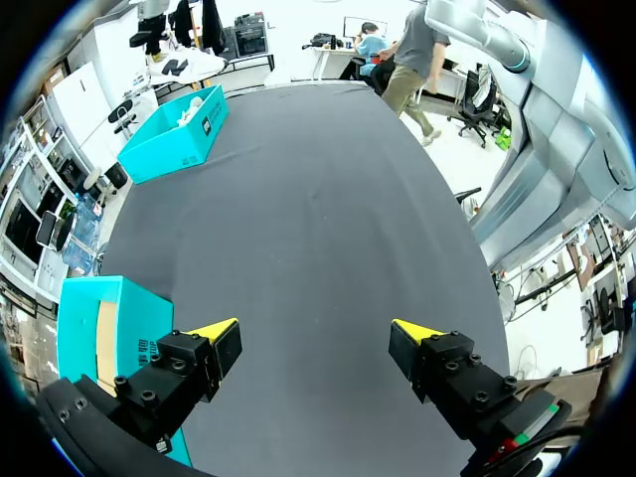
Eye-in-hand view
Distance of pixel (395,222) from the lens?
Around 0.41 m

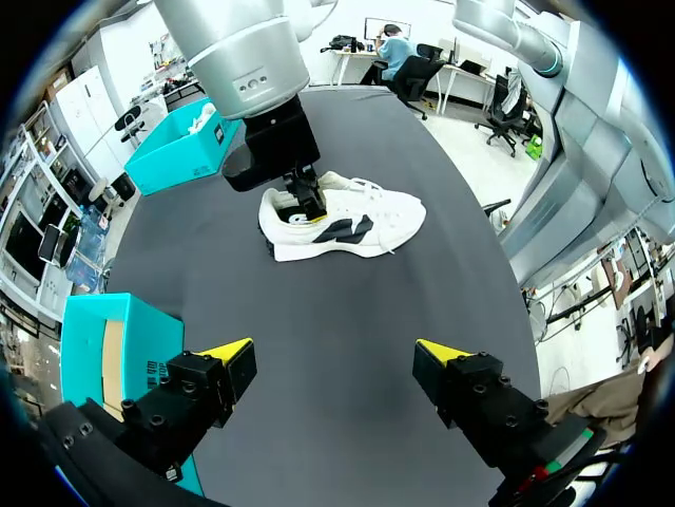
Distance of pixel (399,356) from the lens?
Around 0.30 m

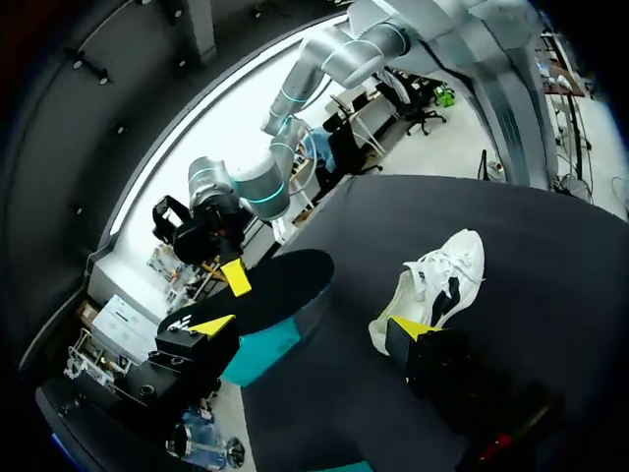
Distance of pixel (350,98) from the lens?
Around 3.02 m

